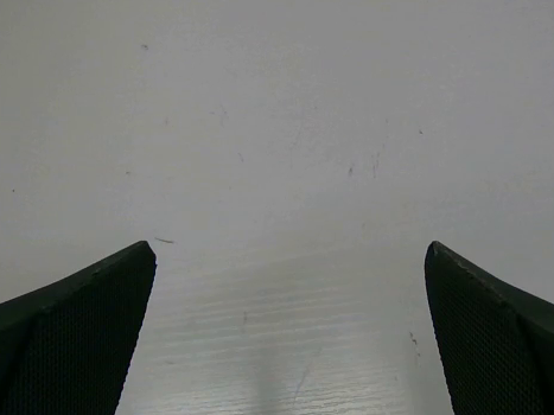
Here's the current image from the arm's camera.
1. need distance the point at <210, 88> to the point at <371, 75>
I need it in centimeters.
~10.7 centimetres
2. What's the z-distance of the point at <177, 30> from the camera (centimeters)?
~34.7 centimetres
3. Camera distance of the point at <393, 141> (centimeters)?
~27.0 centimetres
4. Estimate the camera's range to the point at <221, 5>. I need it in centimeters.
~35.4 centimetres
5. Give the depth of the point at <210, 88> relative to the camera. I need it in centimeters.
~31.4 centimetres
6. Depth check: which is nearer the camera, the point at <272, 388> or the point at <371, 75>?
the point at <272, 388>
